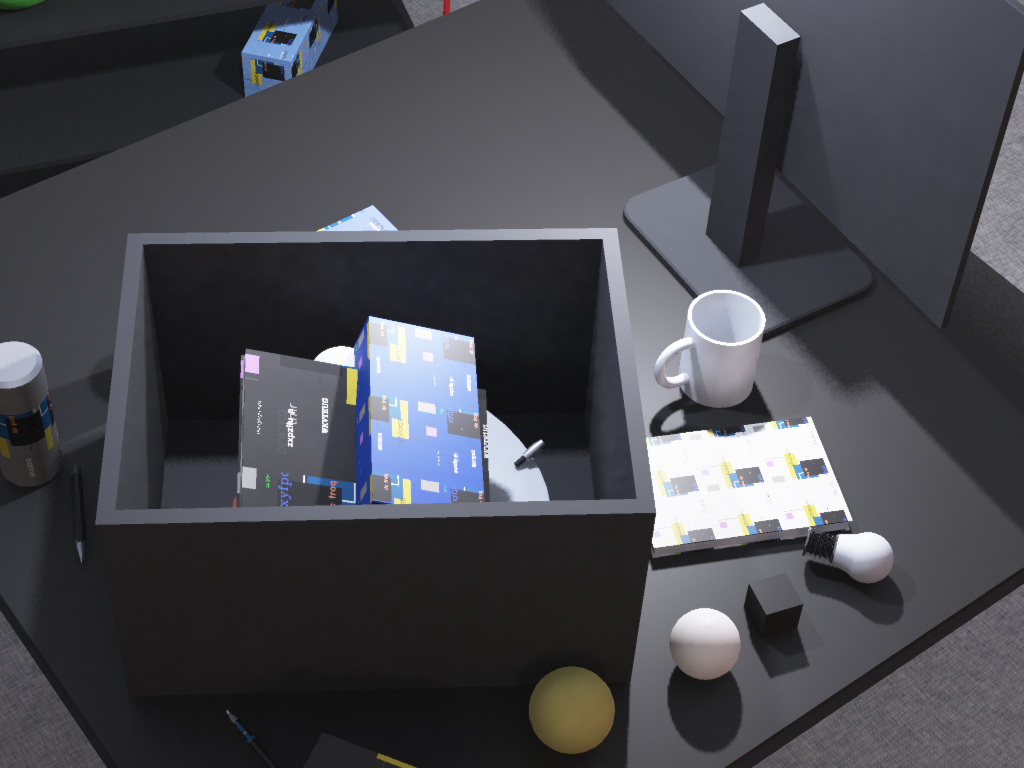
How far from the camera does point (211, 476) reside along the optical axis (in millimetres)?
1659

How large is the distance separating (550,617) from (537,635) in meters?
0.025

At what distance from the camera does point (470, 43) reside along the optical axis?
6.849 feet

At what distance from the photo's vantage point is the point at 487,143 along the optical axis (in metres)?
1.976

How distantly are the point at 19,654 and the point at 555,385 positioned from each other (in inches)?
37.69

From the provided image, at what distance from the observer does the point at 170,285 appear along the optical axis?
1.576 m

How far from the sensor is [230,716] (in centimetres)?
149.4

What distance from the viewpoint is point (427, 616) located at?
4.765 feet

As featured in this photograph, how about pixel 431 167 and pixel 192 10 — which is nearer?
pixel 431 167

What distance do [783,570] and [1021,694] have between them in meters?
0.857

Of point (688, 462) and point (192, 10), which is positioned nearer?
point (688, 462)

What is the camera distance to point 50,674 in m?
1.526

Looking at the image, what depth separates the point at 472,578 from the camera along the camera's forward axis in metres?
1.420

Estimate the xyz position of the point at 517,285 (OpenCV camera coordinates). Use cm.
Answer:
(0.5, -8.3, 159.9)

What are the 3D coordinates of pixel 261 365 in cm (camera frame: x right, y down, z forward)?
(-19.3, -1.4, 146.7)

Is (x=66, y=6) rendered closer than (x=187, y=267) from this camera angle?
No

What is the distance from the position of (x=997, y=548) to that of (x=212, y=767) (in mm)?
691
